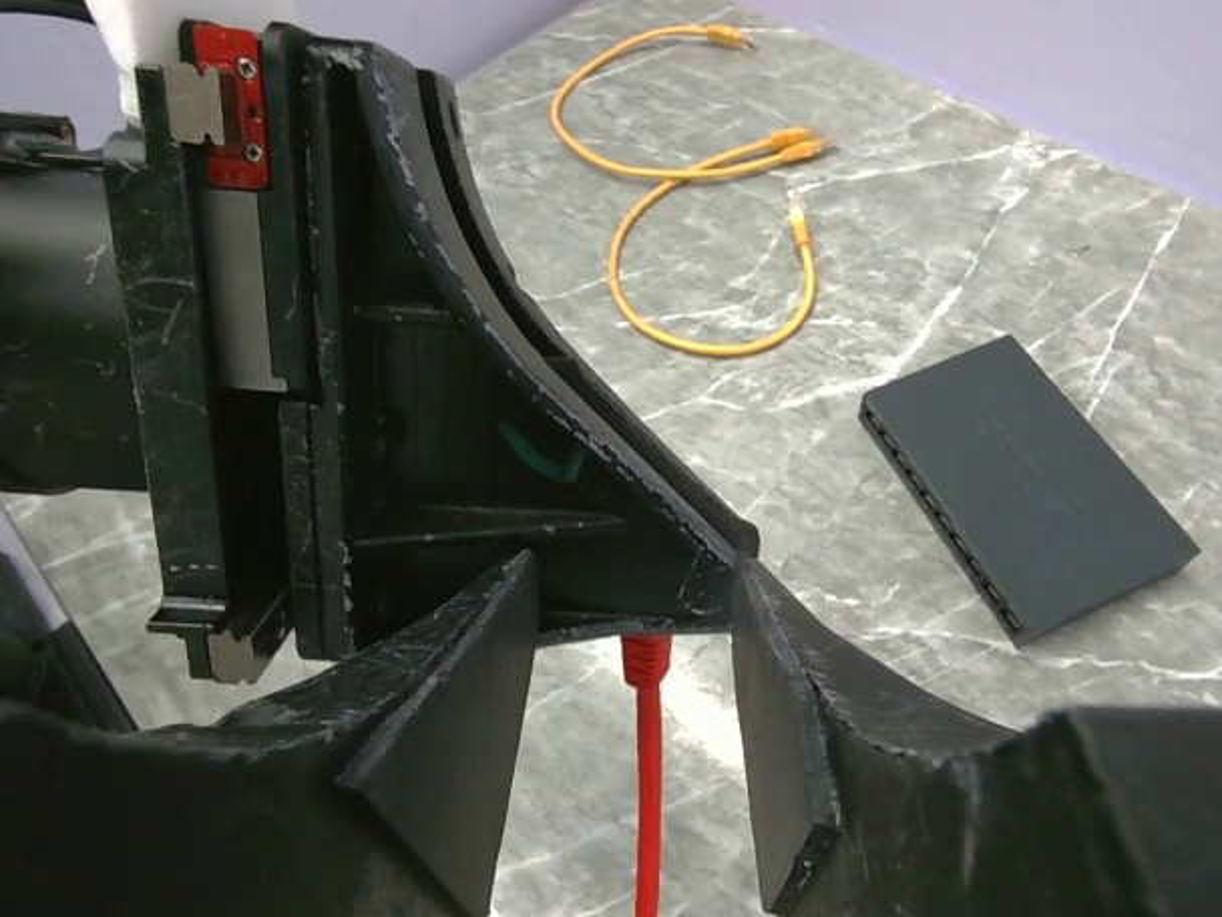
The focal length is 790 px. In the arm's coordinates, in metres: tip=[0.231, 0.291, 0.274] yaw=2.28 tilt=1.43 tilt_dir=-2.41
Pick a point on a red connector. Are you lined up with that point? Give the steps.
Red connector: pixel (646, 654)
Where the gripper would land if lowered straight down: (635, 591)
Offset right in the image ≈ -0.001 m
Offset up in the image ≈ -0.004 m
Image right, in the arm's axes = (cos(yaw), sin(yaw)) = (cos(2.28), sin(2.28)) = (-0.651, 0.759)
Image up, in the arm's axes = (-sin(yaw), cos(yaw)) = (-0.759, -0.651)
Move = offset right × image right + offset up × image up = -0.001 × (-0.651, 0.759) + (-0.004) × (-0.759, -0.651) = (0.004, 0.002) m
New position = tip + move = (0.231, 0.291) + (0.004, 0.002) = (0.235, 0.293) m
Distance to move = √(0.004² + 0.002²) = 0.004 m
Lined up (within 0.02 m)? 0.004 < 0.02, so yes
